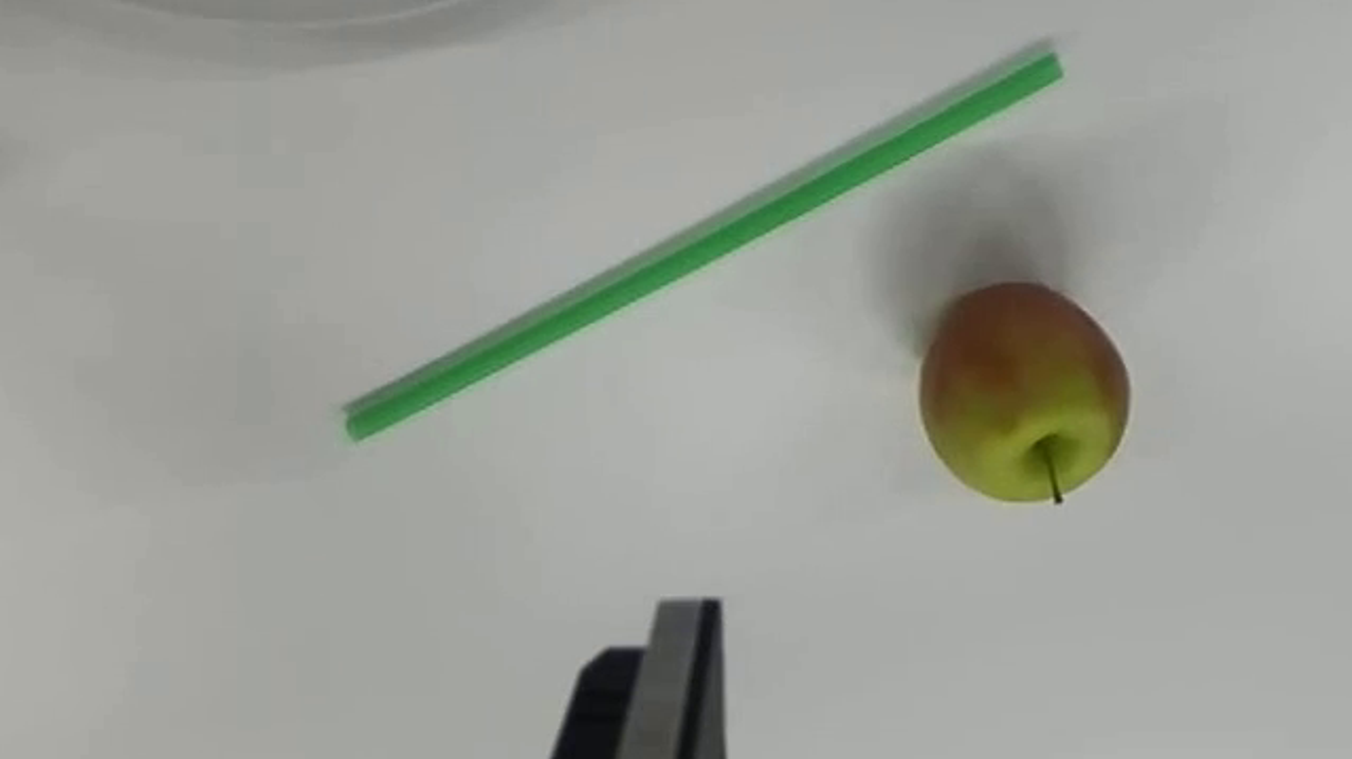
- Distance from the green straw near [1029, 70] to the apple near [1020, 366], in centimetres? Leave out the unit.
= 8.8
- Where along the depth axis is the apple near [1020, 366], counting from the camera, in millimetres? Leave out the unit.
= 440
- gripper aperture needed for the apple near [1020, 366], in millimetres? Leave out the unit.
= 64
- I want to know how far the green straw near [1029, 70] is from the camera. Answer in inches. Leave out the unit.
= 16.9
